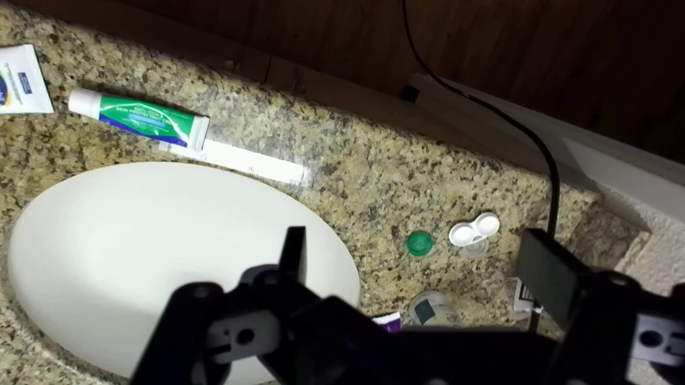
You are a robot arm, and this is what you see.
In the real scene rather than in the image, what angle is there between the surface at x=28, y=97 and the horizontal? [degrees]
approx. 4°
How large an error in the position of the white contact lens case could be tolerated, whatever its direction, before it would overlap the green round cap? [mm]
approx. 19 mm
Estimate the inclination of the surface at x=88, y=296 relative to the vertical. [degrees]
approx. 89°
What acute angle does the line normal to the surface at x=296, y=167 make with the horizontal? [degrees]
approx. 90°
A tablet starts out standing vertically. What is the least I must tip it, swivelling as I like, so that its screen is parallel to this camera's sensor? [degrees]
approx. 65°
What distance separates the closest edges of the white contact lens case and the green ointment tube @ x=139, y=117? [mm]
approx. 294 mm
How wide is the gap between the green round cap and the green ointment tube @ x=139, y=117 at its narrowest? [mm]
approx. 253 mm
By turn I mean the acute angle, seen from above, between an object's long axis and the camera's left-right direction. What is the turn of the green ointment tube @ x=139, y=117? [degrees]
approx. 20°
